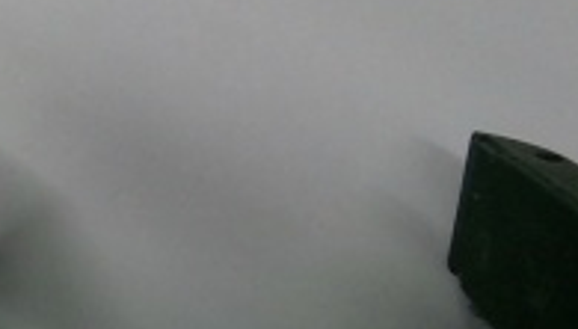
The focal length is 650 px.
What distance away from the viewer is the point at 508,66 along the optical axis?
0.427 feet

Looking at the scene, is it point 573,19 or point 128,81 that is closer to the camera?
point 128,81

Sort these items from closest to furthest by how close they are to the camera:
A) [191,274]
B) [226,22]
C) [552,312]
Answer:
1. [552,312]
2. [191,274]
3. [226,22]

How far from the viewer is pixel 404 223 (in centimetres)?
11.2

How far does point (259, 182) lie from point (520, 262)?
0.04m

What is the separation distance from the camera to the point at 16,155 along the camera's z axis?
104 mm

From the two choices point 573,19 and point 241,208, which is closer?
point 241,208

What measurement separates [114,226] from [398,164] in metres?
0.05

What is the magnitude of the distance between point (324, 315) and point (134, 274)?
0.097ft

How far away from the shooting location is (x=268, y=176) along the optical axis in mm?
112

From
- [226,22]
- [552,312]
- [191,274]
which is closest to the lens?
[552,312]

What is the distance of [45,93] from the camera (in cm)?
11.0

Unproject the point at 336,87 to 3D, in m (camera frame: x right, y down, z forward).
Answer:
(0.008, -0.014, 0.122)

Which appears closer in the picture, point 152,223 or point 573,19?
point 152,223

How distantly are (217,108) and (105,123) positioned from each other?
0.02 meters

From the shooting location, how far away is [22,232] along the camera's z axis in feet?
0.33

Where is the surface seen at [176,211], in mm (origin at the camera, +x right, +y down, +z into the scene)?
(-19, 8, 106)

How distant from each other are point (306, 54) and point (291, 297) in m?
0.05

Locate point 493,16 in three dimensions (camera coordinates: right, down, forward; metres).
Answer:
(0.039, -0.029, 0.135)

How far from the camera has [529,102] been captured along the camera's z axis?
0.13m

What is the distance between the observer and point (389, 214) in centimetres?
11.3

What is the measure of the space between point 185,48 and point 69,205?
38mm

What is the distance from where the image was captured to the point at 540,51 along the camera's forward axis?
0.437 feet
